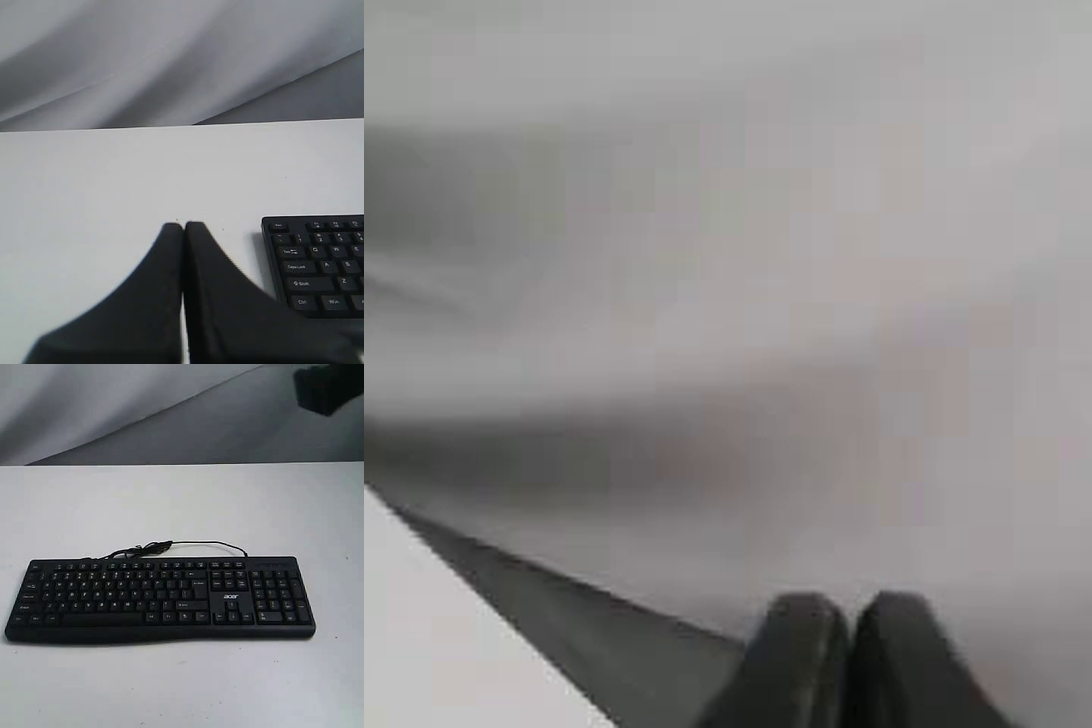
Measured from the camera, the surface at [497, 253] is 103.3 cm away.
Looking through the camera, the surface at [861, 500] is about 90.5 cm away.
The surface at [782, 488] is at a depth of 93.9 cm.
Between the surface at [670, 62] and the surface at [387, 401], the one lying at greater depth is the surface at [387, 401].
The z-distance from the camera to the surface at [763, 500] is 95.0 cm.
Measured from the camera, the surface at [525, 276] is 102.5 cm away.
